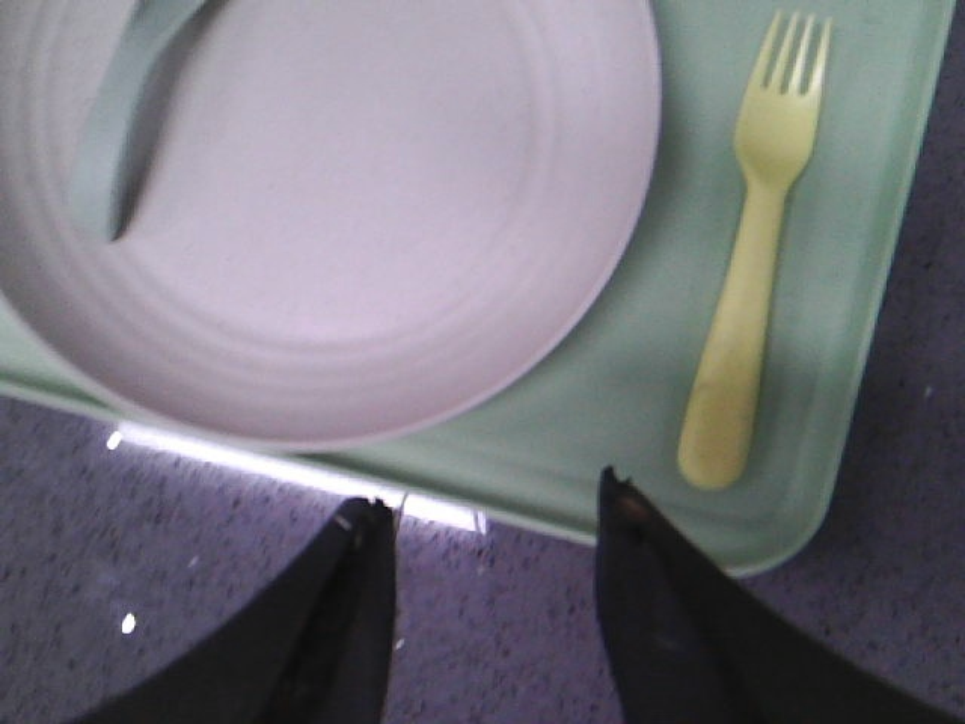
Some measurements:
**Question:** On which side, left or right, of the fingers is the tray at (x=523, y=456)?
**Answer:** right

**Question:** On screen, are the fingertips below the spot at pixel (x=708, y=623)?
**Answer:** no

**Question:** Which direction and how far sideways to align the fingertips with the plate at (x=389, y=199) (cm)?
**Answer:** 3.5 centimeters left

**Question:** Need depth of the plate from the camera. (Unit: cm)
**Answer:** 25.8 centimeters

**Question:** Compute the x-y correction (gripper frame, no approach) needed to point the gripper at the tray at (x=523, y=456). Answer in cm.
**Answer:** 1.2 centimeters right, then 5.5 centimeters down

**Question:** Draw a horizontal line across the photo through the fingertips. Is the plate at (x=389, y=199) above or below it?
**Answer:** above

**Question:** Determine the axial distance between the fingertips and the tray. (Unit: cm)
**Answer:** 12.9 centimeters

